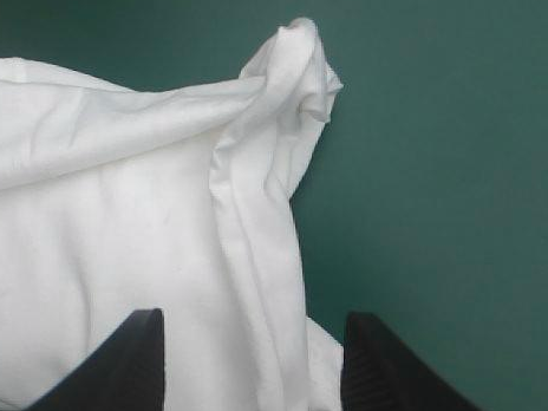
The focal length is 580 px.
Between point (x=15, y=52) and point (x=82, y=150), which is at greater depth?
point (x=15, y=52)
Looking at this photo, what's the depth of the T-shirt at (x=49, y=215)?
~23.3cm
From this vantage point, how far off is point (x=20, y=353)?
~23.1cm
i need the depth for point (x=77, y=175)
~23.3cm
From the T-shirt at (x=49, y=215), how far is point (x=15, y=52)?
~8.4cm
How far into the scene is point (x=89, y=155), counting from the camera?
~22.6cm
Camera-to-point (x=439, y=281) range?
~24.8cm
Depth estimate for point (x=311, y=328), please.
~23.4cm
